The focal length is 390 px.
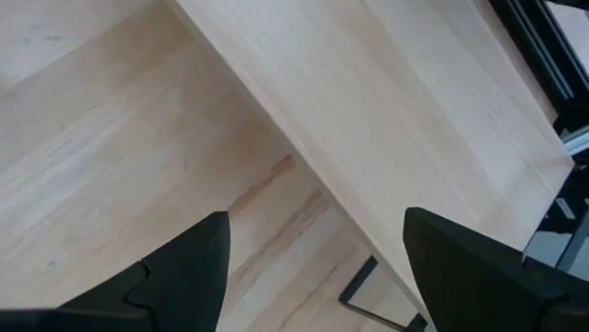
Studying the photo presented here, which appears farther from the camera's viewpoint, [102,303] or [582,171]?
[582,171]

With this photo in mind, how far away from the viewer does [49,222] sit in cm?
29.1

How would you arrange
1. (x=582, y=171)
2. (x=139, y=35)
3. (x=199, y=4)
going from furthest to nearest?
(x=582, y=171) > (x=139, y=35) > (x=199, y=4)

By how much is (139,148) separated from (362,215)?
19.7 centimetres

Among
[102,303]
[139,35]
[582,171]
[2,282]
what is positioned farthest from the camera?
[582,171]

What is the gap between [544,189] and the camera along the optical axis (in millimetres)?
332

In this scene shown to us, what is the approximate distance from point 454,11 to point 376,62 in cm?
9.6

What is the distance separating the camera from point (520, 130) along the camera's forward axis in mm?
332

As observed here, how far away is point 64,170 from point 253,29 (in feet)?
0.63

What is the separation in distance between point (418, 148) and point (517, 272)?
0.703ft

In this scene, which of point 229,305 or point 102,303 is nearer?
point 102,303

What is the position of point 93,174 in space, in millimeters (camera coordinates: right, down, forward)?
(-163, 7, 307)

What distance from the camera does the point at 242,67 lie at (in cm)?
22.3

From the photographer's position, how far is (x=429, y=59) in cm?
29.0

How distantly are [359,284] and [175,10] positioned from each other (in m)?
0.32

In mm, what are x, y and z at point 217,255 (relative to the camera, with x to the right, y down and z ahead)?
(-18, 21, 90)

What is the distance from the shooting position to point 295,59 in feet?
0.78

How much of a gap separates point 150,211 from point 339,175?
17.4cm

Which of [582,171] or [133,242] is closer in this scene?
[133,242]

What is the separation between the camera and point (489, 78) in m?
0.32

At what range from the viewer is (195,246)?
0.08 meters

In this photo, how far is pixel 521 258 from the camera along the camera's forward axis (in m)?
0.07

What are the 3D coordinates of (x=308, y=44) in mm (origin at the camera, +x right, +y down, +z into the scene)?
(8, -76, 243)
